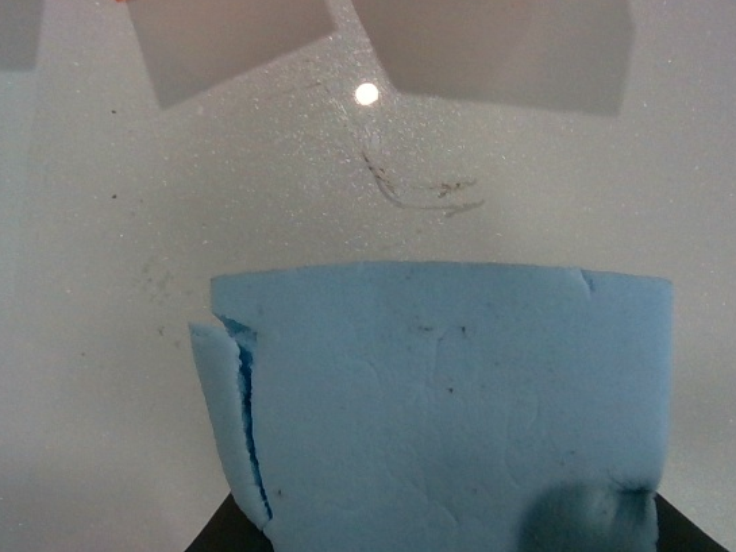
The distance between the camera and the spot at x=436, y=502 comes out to 6.3 cm.
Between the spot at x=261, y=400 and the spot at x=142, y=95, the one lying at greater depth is the spot at x=142, y=95.
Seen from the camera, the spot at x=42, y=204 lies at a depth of 18.0 cm.
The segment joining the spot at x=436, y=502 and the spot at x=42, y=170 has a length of 18.0 cm.
